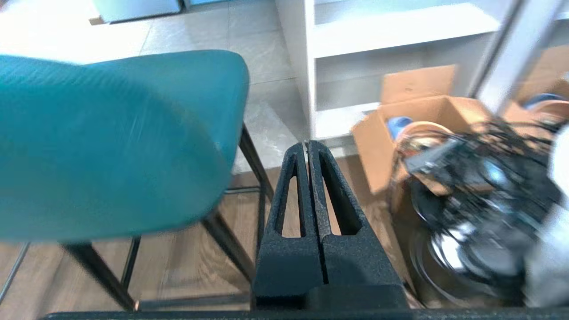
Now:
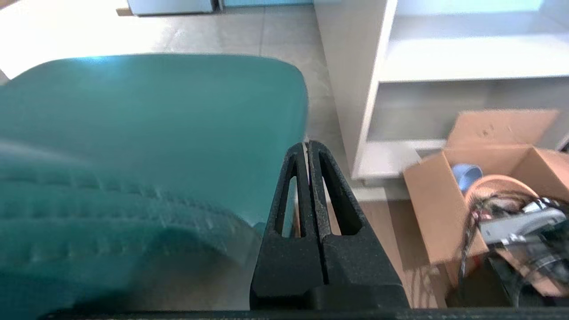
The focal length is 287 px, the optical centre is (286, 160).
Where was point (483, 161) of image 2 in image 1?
[411, 112]
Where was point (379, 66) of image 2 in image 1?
[310, 46]
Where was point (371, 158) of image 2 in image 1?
[325, 123]
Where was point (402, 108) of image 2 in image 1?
[352, 79]
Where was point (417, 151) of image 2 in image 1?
[363, 112]
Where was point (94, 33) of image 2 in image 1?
[71, 44]
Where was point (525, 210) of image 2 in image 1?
[440, 144]
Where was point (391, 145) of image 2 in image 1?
[343, 110]
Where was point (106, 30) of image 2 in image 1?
[81, 40]
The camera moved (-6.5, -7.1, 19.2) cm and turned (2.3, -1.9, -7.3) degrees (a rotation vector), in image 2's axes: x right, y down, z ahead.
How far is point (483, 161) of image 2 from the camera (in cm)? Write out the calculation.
In image 1: (411, 112)
Lens distortion: small
Corrected for the turn = (411, 112) rotated by (-2.3, 1.9, 7.3) degrees = (426, 140)
Parallax in x = 426 - 483 = -57 px
Pixels from centre = 426 - 286 = 140 px
Depth = (focal length × move right - pixels from centre × move ahead) / parallax = (287 × (-6.5) - 140 × 19.2) / (-57) = (-1865.5 - 2688) / (-57) = -4553.5 / (-57) = 79.9 cm
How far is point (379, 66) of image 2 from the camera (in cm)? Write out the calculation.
In image 1: (310, 46)
Lens distortion: small
Corrected for the turn = (310, 46) rotated by (-2.3, 1.9, 7.3) degrees = (333, 63)
Parallax in x = 333 - 379 = -46 px
Pixels from centre = 333 - 286 = 47 px
Depth = (focal length × move right - pixels from centre × move ahead) / parallax = (287 × (-6.5) - 47 × 19.2) / (-46) = (-1865.5 - 902.4) / (-46) = -2767.9 / (-46) = 60.2 cm
